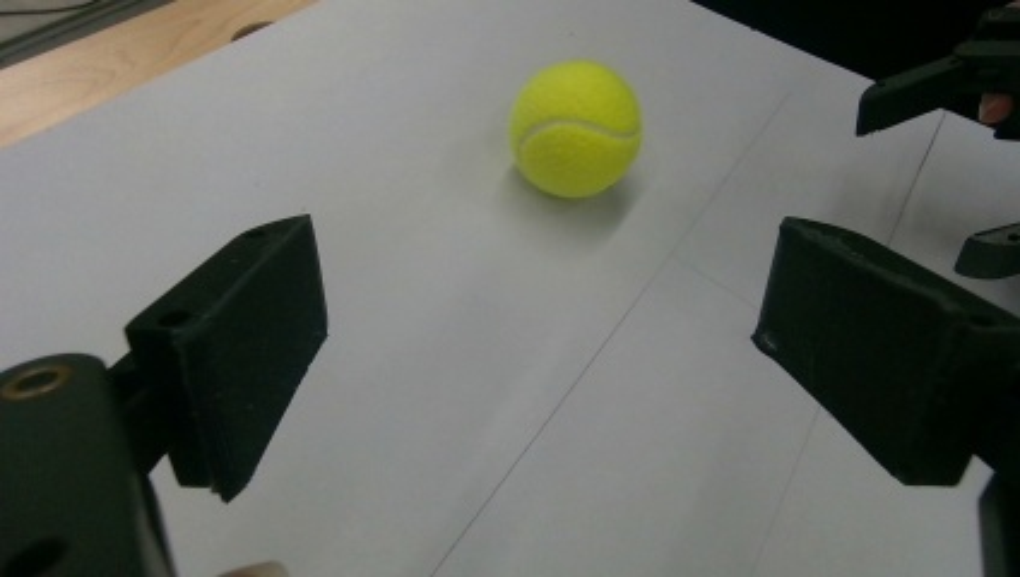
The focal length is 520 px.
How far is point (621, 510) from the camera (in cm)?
19.5
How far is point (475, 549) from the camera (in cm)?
18.2
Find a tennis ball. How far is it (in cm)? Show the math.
Position in the image: (576, 116)
Edges: (576, 61), (576, 195)
Span in the image = 195 - 61 = 134 px
True span ~ 6.2 cm
Depth = focal length * true span / span in the image = 520 * 6.2 / 134 = 24.1 cm
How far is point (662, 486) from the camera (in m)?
0.20
